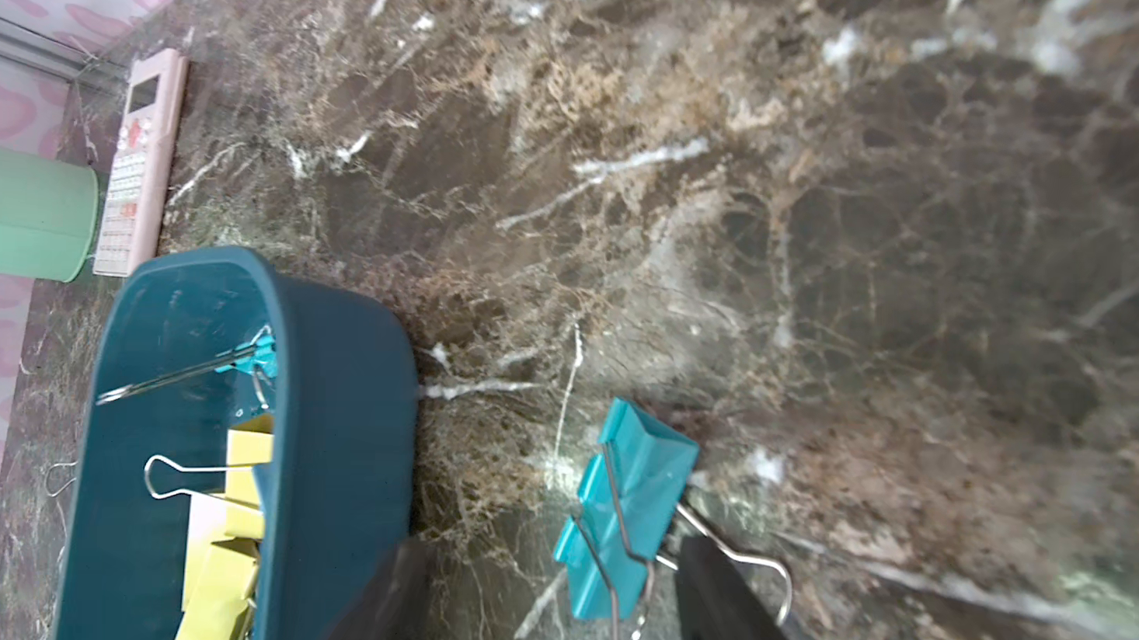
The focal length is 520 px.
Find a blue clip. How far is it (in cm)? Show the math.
Position in the image: (650, 453)
Edges: (580, 501), (665, 534)
Apparent size = sqrt((665 - 580)**2 + (534 - 501)**2) = 91 px
True size ~ 2.5 cm
Depth = focal length * true size / apparent size = 520 * 2.5 / 91 = 14.3 cm
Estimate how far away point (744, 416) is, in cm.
14.2
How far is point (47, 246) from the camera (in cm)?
46.2
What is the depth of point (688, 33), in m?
0.168
